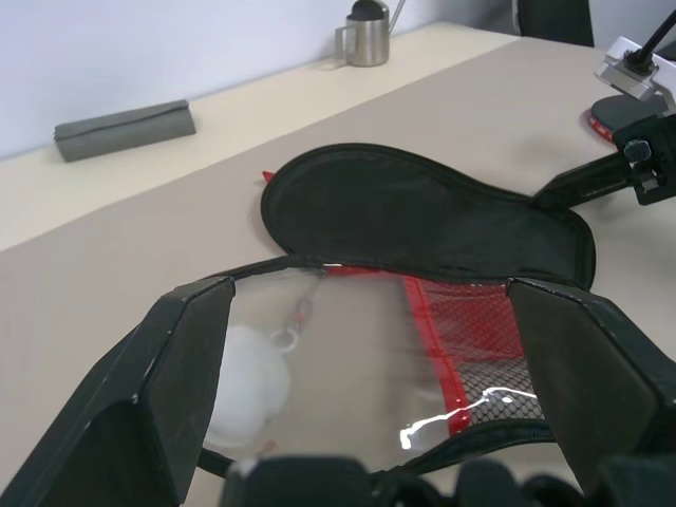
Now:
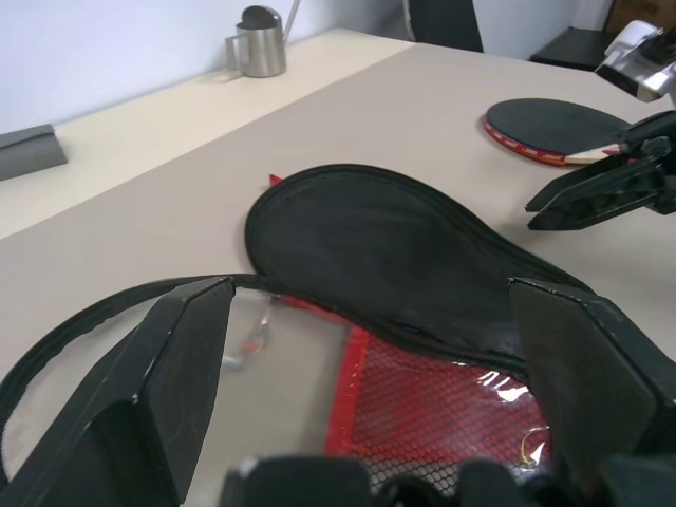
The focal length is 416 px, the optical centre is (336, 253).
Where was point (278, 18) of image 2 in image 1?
[386, 10]
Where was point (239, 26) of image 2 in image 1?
[348, 18]
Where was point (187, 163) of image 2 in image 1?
[297, 139]
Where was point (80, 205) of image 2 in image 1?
[207, 168]
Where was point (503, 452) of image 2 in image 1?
hidden
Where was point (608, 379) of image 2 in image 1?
on the gripper
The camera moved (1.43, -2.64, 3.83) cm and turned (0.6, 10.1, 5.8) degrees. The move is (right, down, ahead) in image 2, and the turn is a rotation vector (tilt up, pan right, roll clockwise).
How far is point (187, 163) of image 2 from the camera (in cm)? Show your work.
Match in image 1: (297, 139)
Lens distortion: small
With the camera's turn undone = (297, 139) rotated by (-0.6, -10.1, -5.8) degrees = (210, 148)
Disparity in x = 210 - 187 = 23 px
Pixels from centre = 210 - 336 = -126 px
Depth = (focal length * move right - pixels from centre * move ahead) / disparity = (416 * 1.43 - (-126) * 3.83) / 23 = (594.88 - (-482.58)) / 23 = 1077.46 / 23 = 46.8 cm
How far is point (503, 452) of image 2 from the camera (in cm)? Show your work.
Match in image 1: hidden, so can't triangulate
Depth by eye: about 20.8 cm
